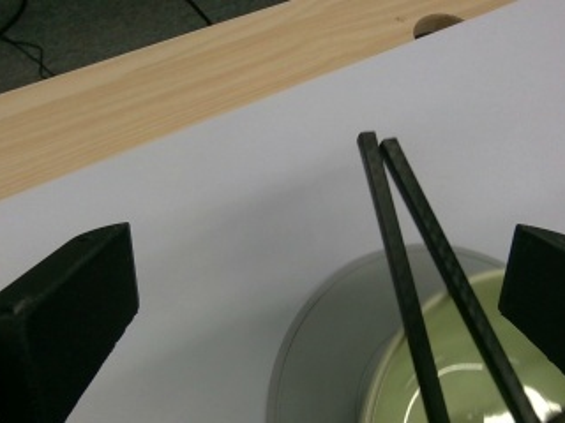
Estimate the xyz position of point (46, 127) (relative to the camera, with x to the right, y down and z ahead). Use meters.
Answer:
(-0.156, -0.055, 0.252)

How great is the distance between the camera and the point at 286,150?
224mm

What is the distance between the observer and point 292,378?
0.17 meters

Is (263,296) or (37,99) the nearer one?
(263,296)

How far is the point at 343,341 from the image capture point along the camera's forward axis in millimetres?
178

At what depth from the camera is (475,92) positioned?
24.5 cm

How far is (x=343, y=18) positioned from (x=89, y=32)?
1.13 meters

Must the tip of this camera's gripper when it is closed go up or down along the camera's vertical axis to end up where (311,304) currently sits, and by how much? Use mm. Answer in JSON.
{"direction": "down", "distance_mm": 37}

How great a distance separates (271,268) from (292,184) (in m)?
0.05

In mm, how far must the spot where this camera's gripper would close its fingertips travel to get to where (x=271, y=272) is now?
86

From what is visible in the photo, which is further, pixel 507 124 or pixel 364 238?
pixel 507 124

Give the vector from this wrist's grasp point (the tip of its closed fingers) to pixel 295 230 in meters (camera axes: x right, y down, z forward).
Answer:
(-0.003, 0.002, 0.091)

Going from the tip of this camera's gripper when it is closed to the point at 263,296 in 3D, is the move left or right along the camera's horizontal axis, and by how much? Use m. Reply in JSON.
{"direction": "left", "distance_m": 0.019}

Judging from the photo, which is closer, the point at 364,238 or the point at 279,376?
the point at 279,376

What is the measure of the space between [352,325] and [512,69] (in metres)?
0.20

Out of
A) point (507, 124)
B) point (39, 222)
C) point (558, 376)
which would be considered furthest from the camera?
point (507, 124)

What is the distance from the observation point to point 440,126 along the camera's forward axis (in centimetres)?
23.4

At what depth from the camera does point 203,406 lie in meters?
0.17

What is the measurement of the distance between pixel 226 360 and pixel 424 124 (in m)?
0.18

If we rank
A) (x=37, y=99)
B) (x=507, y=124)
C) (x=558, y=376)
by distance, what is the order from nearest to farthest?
(x=558, y=376) < (x=507, y=124) < (x=37, y=99)

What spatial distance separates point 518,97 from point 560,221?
0.09m

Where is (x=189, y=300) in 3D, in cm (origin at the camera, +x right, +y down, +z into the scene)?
(-4.6, 4.4, 18.8)

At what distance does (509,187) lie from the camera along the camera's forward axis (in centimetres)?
21.8

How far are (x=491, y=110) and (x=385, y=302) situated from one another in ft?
0.48

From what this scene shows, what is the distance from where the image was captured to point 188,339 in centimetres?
18.1

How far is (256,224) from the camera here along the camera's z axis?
8.08 inches

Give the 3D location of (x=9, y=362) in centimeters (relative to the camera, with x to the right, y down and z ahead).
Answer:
(-3.9, 2.2, 5.4)
